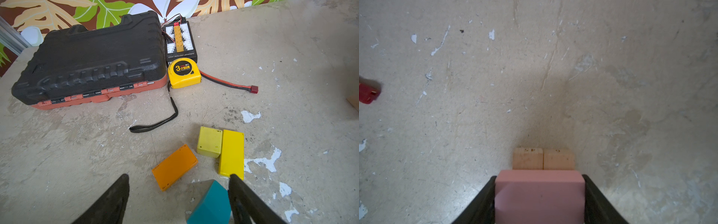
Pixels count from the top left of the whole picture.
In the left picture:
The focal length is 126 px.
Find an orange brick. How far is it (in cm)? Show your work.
Pixel: (175, 167)
Opposite edges: (156, 181), (192, 153)
Size in the image = √((192 - 156)² + (181 - 153)²) = 46 px
Physical size ≈ 5.8 cm
Depth = focal length · physical size / size in the image = 126 · 5.8 / 46 = 15.9 cm
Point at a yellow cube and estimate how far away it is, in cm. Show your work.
Pixel: (210, 141)
Opposite edges: (198, 140), (221, 144)
Size in the image = √((221 - 198)² + (144 - 140)²) = 23 px
Physical size ≈ 3.0 cm
Depth = focal length · physical size / size in the image = 126 · 3.0 / 23 = 16.4 cm
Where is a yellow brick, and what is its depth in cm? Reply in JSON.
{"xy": [232, 152], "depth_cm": 16.7}
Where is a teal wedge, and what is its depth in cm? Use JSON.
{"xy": [211, 203], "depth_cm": 13.7}
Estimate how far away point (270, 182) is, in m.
0.160
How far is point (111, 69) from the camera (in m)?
0.208
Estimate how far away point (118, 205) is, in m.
0.080
